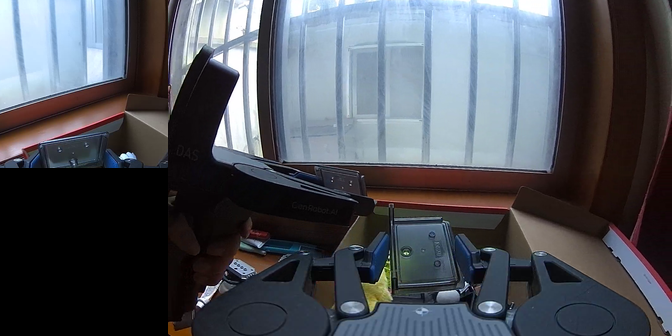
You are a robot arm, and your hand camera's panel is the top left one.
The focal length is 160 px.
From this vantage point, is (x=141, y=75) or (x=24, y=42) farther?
(x=141, y=75)

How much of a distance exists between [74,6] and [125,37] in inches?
7.84

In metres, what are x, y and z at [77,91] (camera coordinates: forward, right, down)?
(0.431, -0.019, 0.020)

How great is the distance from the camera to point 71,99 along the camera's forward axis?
0.43 meters

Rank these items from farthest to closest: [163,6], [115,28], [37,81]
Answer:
[115,28] → [37,81] → [163,6]

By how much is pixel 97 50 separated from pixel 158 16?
10.64 inches

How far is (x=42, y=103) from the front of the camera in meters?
0.38

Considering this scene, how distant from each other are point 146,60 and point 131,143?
0.946 ft

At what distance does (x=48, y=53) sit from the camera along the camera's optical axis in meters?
0.51

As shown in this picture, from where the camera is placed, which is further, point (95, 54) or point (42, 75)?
point (95, 54)

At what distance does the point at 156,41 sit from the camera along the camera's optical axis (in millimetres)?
468

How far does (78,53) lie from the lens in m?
0.58

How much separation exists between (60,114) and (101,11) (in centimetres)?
41.5

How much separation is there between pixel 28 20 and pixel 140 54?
0.37 metres

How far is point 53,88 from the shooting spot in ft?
1.81

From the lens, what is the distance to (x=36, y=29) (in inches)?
18.45

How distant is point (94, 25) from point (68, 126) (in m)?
0.40

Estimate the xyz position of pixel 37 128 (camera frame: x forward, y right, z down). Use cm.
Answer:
(34.5, -10.2, 9.8)

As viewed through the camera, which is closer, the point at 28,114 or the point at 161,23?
the point at 28,114

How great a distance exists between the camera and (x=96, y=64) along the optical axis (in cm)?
63.6

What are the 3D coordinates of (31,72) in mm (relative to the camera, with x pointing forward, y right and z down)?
(495, -161, -39)

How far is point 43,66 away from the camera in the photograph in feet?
1.68

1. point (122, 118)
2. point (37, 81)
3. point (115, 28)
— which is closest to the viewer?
point (122, 118)
